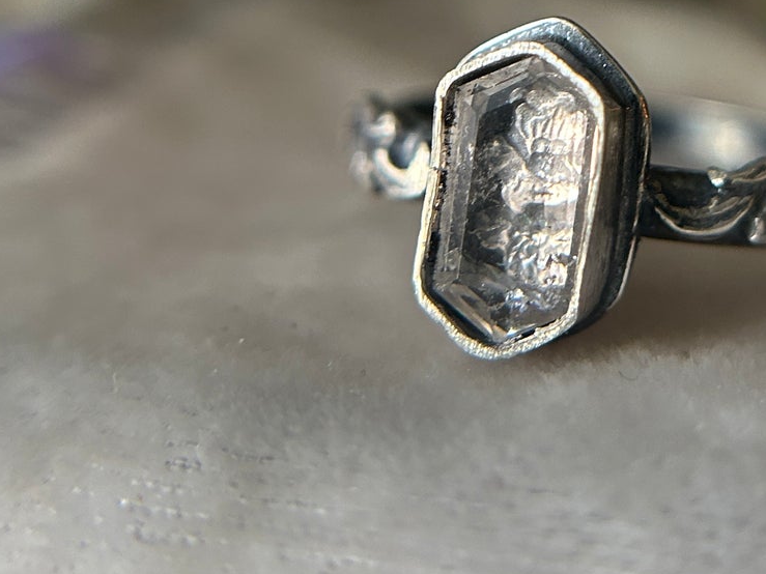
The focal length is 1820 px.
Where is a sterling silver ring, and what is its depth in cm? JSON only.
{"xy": [580, 182], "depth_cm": 7.0}
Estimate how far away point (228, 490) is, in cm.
5.9
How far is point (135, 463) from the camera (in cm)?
5.9
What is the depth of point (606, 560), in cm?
5.7
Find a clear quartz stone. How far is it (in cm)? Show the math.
Pixel: (512, 199)
Edges: (494, 342), (531, 55)
Size in pixels = √((531 − 494)² + (342 − 55)²) = 289 px
True size ≈ 1.1 cm
Depth = focal length × true size ÷ size in pixels = 1820 × 1.1 ÷ 289 = 6.9 cm
